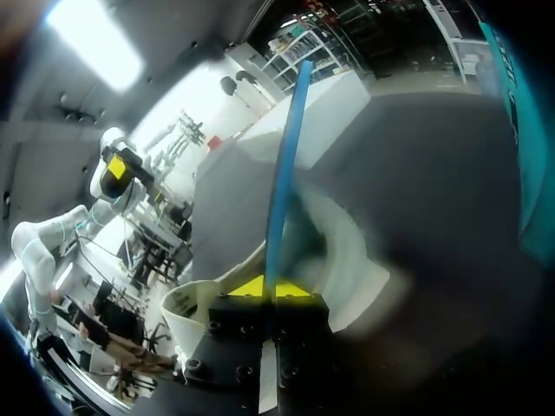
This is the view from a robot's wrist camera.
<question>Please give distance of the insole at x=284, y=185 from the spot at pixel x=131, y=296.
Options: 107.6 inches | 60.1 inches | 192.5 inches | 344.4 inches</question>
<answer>192.5 inches</answer>
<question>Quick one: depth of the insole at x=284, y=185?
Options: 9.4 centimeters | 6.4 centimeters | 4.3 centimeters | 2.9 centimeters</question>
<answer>9.4 centimeters</answer>
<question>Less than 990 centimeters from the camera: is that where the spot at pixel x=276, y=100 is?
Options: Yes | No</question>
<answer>Yes</answer>
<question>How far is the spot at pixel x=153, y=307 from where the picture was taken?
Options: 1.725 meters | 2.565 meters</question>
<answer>2.565 meters</answer>
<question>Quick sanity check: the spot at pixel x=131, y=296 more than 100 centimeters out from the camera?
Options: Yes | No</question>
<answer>Yes</answer>
